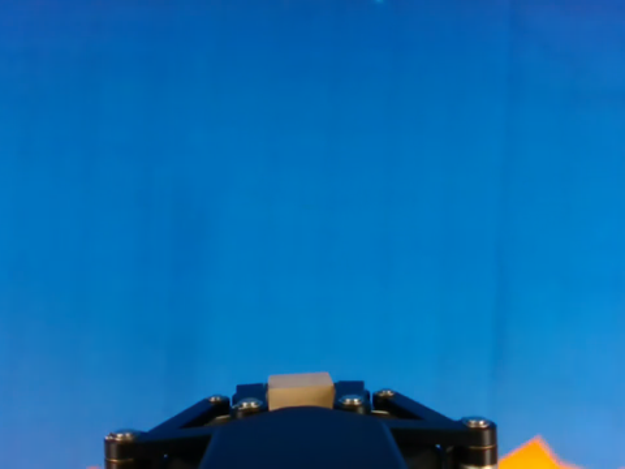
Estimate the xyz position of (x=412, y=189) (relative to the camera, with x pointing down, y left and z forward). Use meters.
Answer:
(-0.030, -0.067, 0.397)

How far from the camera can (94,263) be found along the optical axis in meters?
0.386

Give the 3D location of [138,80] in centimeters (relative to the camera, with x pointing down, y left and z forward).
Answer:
(-10.2, 11.5, 39.1)

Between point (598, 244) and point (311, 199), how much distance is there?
0.196 m

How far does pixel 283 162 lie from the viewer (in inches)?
15.50

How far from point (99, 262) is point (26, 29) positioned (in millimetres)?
161

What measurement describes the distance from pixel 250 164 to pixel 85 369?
0.567ft

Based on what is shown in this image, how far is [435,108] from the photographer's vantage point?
39.9 centimetres

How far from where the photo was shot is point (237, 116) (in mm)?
393

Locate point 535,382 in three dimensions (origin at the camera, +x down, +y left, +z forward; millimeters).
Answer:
(99, -150, 398)

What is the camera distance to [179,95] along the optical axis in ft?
1.284

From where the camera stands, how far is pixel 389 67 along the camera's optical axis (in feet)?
1.307

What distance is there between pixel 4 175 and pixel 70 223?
0.175 ft

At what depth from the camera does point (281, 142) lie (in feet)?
1.292

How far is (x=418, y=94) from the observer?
15.71 inches

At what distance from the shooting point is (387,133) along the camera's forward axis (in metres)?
0.397

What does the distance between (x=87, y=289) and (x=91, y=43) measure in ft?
0.532

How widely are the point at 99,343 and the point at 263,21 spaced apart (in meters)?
0.239
